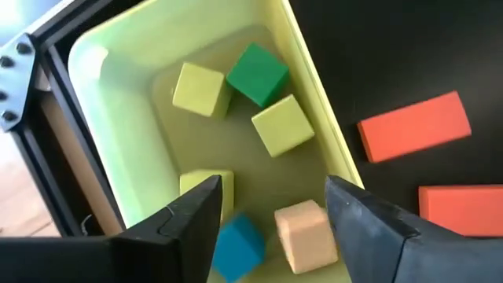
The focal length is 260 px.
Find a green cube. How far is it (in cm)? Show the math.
Pixel: (258, 72)
Edges: (239, 60), (280, 90)
Span in the image = √((280 − 239)² + (90 − 60)²) = 51 px
True span ≈ 3.2 cm
Depth = focal length × true span / span in the image = 260 × 3.2 / 51 = 16.3 cm
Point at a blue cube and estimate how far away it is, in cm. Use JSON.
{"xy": [237, 245], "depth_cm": 15.9}
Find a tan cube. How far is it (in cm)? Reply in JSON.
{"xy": [302, 237], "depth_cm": 14.6}
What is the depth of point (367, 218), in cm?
7.5
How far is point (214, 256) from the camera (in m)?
0.159
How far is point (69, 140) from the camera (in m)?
0.213
